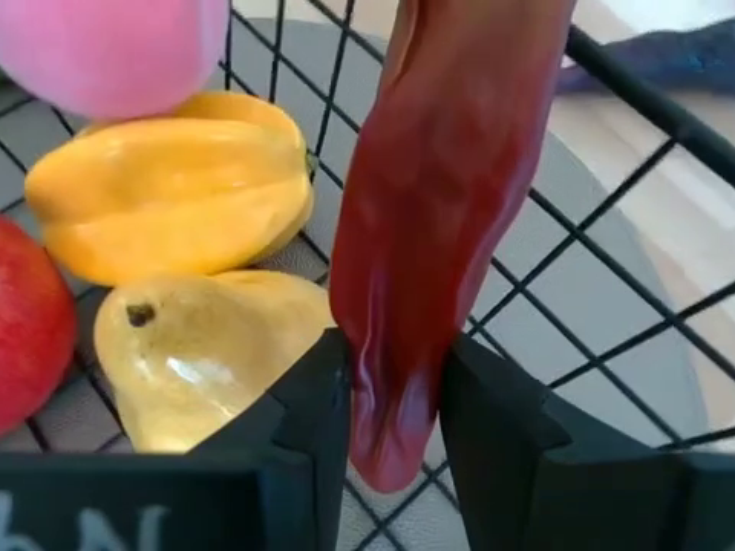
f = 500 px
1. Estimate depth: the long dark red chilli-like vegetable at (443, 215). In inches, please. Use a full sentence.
The z-distance from the camera to the long dark red chilli-like vegetable at (443, 215) is 3.4 inches.
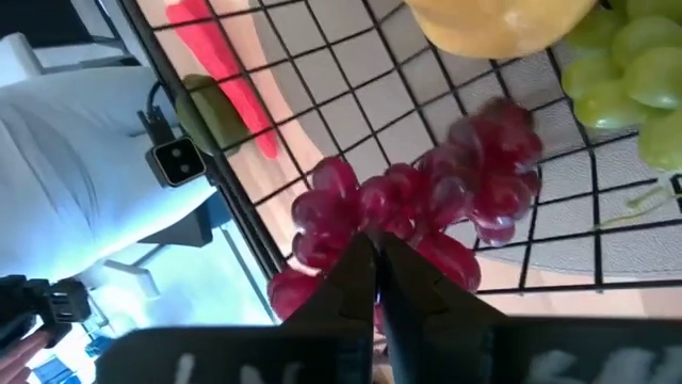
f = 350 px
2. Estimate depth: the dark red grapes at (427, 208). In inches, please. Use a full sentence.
The z-distance from the camera to the dark red grapes at (427, 208) is 4.9 inches.
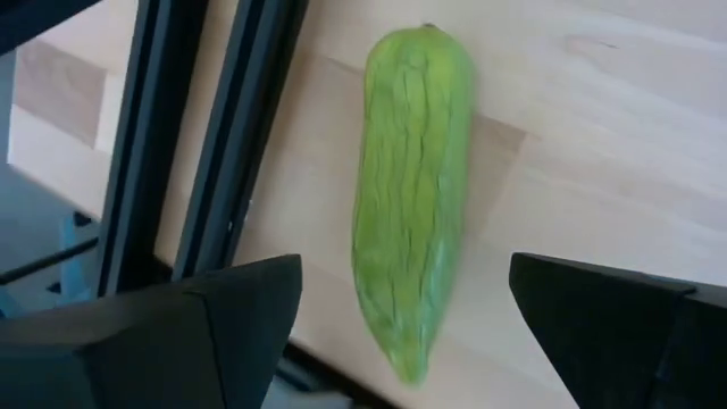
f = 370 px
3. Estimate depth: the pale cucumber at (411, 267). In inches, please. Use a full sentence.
The z-distance from the camera to the pale cucumber at (411, 267) is 5.4 inches.
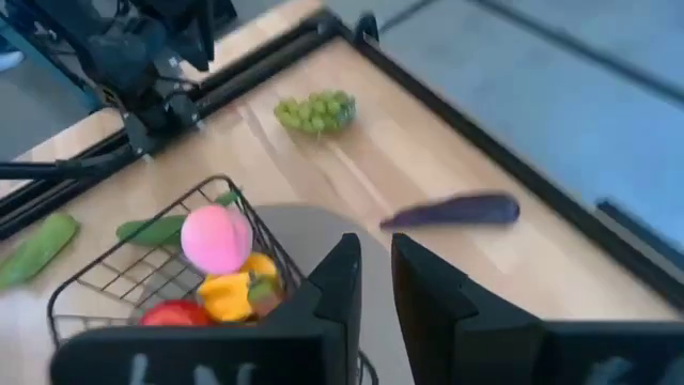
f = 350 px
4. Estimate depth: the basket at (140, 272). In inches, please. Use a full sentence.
The z-distance from the camera to the basket at (140, 272) is 19.4 inches.
